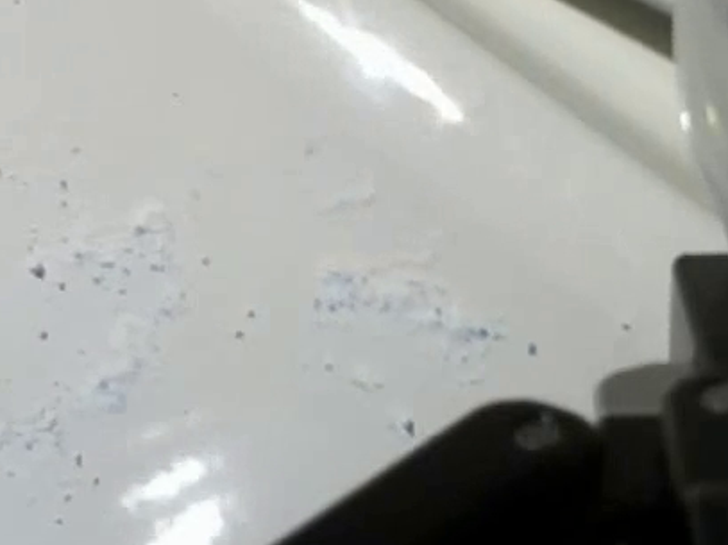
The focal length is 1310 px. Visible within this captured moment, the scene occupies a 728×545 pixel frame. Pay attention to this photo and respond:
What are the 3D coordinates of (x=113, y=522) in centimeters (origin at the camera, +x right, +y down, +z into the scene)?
(-5.1, 5.1, 28.5)

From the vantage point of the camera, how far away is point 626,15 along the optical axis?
10.37 inches

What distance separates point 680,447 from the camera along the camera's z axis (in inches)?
4.69

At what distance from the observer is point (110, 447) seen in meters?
0.284

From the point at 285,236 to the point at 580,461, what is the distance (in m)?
0.151

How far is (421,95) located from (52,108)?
0.083 metres

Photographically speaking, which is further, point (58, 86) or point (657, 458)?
point (58, 86)

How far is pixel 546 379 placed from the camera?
0.241 metres

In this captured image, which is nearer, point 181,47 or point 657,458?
point 657,458

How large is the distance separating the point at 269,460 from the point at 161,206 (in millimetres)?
56

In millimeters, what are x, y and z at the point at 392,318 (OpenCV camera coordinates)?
(6, 9, 254)

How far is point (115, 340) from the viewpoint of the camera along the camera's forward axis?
282 mm

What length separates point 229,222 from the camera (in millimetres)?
268

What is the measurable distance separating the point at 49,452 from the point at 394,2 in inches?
4.76

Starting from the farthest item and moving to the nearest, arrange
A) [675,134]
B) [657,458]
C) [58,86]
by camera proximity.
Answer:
1. [58,86]
2. [675,134]
3. [657,458]

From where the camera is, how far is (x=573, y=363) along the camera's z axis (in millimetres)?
239

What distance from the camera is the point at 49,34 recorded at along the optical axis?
0.285 m

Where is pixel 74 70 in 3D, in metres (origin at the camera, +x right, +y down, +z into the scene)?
(-0.060, -0.043, 0.283)

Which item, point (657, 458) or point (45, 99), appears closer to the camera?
point (657, 458)

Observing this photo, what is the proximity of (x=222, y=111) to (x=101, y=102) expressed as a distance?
2.9cm

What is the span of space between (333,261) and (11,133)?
3.17 inches

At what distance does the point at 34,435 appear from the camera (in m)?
0.293

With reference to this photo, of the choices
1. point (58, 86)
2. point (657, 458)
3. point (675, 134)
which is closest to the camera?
point (657, 458)
